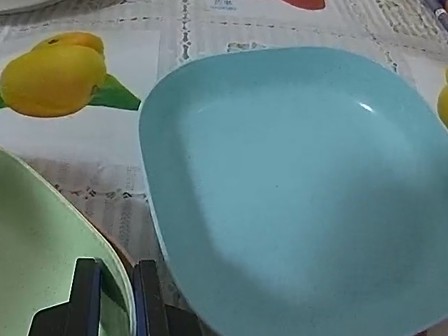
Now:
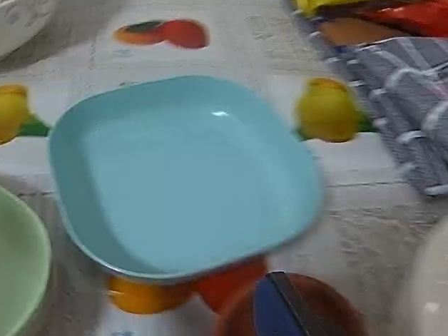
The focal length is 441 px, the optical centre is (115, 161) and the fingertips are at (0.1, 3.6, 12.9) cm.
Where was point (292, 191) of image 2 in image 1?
out of view
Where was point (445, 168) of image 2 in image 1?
out of view
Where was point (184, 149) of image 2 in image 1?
[318, 146]
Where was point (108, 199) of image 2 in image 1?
[214, 209]
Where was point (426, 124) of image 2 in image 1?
out of view
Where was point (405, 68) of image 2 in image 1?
out of view
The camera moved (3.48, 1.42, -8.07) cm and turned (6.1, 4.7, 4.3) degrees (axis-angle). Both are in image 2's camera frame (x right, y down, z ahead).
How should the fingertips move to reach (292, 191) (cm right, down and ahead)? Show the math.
Same point in image 1: out of view, so can't triangulate
Estimated depth ~ 23.1 cm
Right of the camera ~ 9.9 cm
Down from the camera ~ 1.7 cm
Offset = (right, down, depth) - fingertips = (9.9, 1.7, 23.1) - (0.1, 3.6, 12.9) = (9.8, -1.9, 10.2) cm
Would the fingertips close on that exact spot? no
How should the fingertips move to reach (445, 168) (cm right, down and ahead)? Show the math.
Same point in image 1: out of view, so can't triangulate
Estimated depth ~ 22.0 cm
Right of the camera ~ 20.7 cm
Down from the camera ~ 0.5 cm
Offset = (right, down, depth) - fingertips = (20.7, 0.5, 22.0) - (0.1, 3.6, 12.9) = (20.6, -3.1, 9.1) cm
Would the fingertips close on that exact spot? no
